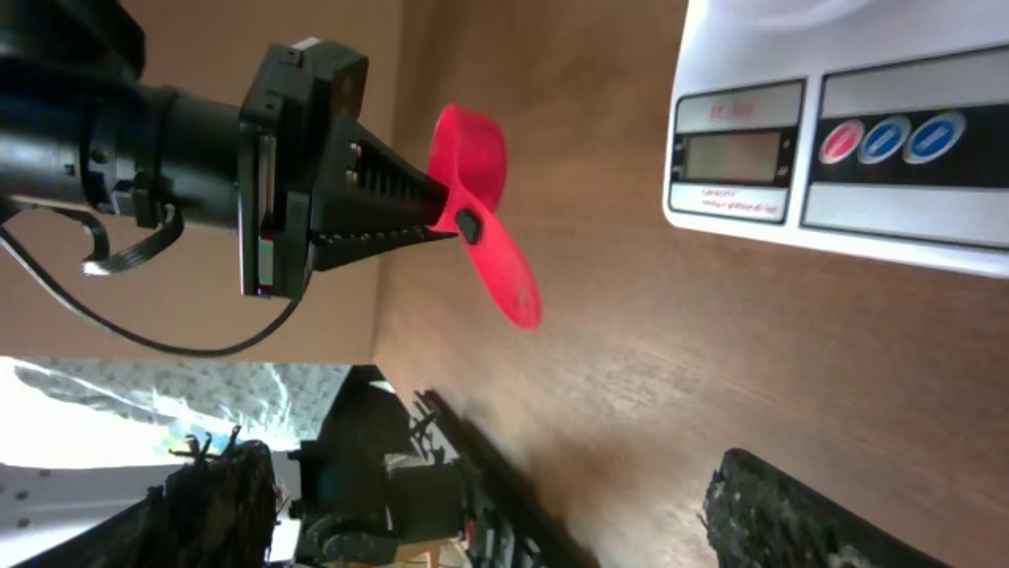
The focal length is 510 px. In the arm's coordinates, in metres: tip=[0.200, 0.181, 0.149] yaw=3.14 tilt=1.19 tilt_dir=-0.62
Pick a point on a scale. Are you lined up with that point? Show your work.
Scale: pixel (839, 149)
Spot straight below the gripper: (948, 424)
Gap right in the picture ≈ -0.014 m
Gap up in the picture ≈ 0.095 m
Picture right, in the arm's axes = (cos(yaw), sin(yaw)) = (cos(3.14), sin(3.14)) = (-1.000, 0.002)
Picture up, in the arm's axes = (-sin(yaw), cos(yaw)) = (-0.002, -1.000)
Move = gap right × picture right + gap up × picture up = -0.014 × (-1.000, 0.002) + 0.095 × (-0.002, -1.000) = (0.014, -0.095) m
Goal = tip + move = (0.200, 0.181) + (0.014, -0.095) = (0.214, 0.086) m
Distance to move = √(0.014² + (-0.095)²) = 0.096 m
Lined up (within 0.02 m)? 0.096 ≥ 0.02, so no
